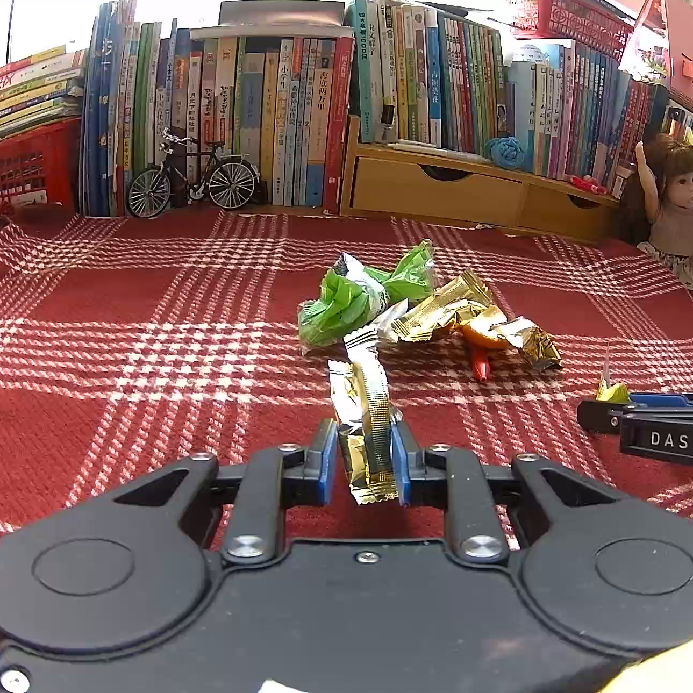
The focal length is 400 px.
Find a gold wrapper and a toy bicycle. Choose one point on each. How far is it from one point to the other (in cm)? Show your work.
Gold wrapper: pixel (466, 295), depth ≈ 27.1 cm
Toy bicycle: pixel (227, 179), depth ≈ 47.1 cm
Difference across the image ≈ 30.3 cm
Depth difference = 47.1 − 27.1 = 20.0 cm
Distance = √(difference across the image² + depth difference²) = √(30.3² + 20.0²) = 36.3 cm
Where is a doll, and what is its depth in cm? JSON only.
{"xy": [669, 204], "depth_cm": 45.6}
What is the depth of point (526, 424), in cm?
22.7
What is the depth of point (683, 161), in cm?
40.2
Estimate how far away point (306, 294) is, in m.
0.312
